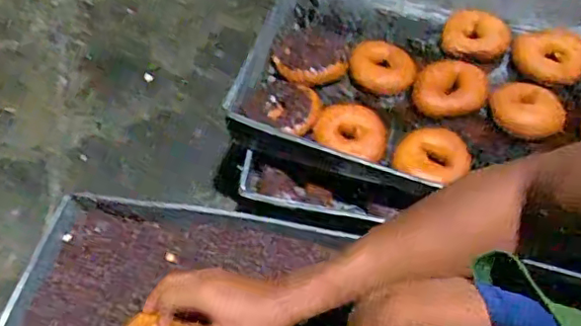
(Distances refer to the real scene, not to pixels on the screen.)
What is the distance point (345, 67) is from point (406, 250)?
37.0cm

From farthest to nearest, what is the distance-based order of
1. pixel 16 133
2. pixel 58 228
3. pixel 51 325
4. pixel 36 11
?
pixel 36 11 → pixel 16 133 → pixel 58 228 → pixel 51 325

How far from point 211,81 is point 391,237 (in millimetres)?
692

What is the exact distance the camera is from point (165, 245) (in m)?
0.73

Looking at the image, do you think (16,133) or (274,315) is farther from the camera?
(16,133)

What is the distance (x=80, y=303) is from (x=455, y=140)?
19.97 inches

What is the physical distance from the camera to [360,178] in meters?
0.71

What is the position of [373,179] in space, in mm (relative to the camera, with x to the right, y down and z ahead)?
(104, 20, 707)

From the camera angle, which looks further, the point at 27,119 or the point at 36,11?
the point at 36,11

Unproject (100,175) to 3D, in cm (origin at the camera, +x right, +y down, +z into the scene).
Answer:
(-34.5, 2.2, 102.9)

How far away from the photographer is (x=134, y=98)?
1.11 metres

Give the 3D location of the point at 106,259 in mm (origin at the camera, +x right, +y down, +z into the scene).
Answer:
(-233, 122, 719)

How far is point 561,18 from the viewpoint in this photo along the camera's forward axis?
825 millimetres

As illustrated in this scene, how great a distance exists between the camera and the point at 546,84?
2.558 feet

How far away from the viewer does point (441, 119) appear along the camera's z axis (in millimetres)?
757

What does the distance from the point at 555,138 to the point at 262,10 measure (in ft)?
2.18

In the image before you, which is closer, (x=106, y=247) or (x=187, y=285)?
(x=187, y=285)

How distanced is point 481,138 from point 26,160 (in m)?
0.78

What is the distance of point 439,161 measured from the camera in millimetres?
715

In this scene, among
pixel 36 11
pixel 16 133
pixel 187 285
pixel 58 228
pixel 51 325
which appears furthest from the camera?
pixel 36 11

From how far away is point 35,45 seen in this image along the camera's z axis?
118.8 centimetres

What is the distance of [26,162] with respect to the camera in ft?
3.34

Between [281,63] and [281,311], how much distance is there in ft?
1.27
